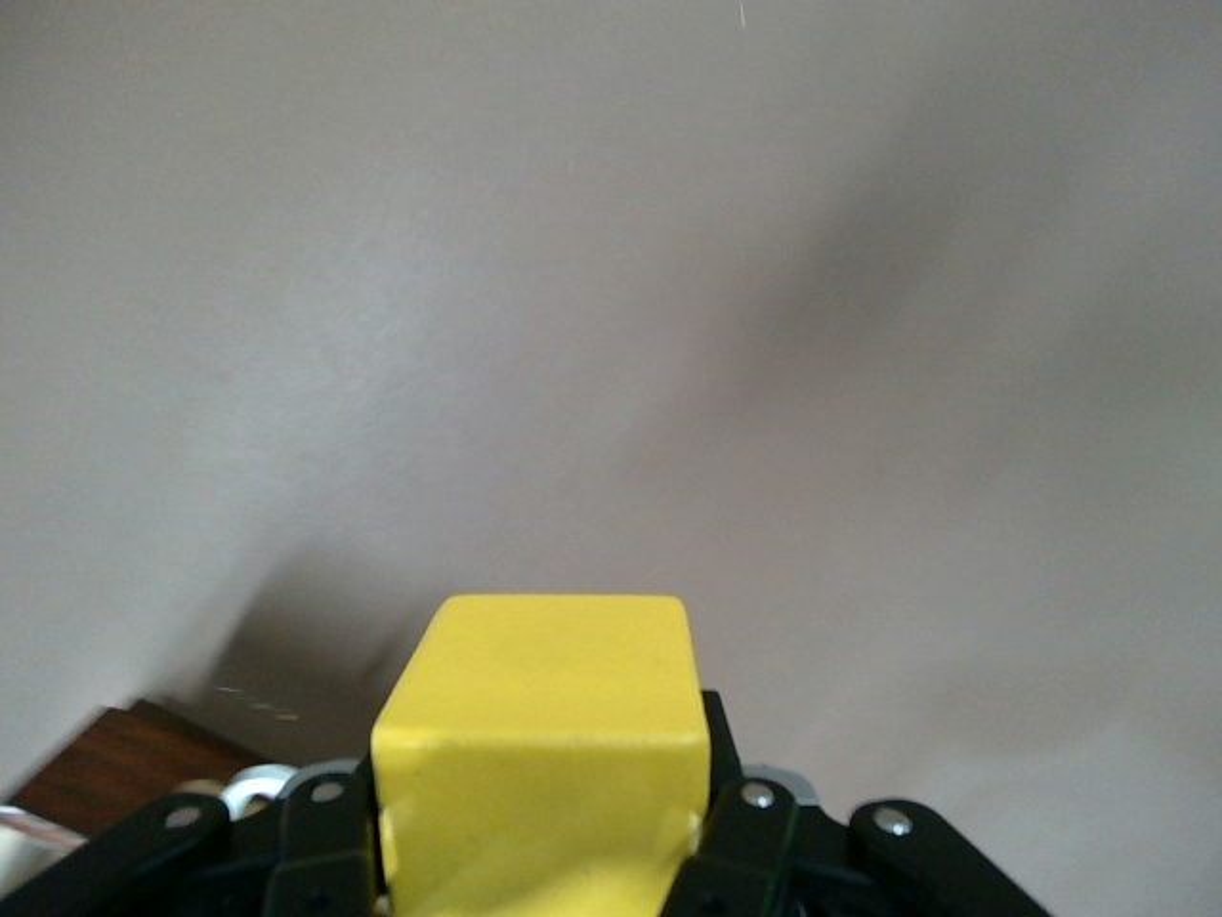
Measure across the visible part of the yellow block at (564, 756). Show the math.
Actual size: about 5.3 cm
Edges: (373, 756), (709, 756)
Size in pixels = 709 - 373 = 336 px
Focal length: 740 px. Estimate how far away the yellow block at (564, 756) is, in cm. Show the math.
Distance = focal length * actual size / size in pixels = 740 * 5.3 / 336 = 11.7 cm
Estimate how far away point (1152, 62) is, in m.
0.442
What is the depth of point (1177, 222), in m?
0.466
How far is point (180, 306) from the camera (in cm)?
45.0
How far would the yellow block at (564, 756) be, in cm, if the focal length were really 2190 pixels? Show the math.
Distance = focal length * actual size / size in pixels = 2190 * 5.3 / 336 = 34.5 cm
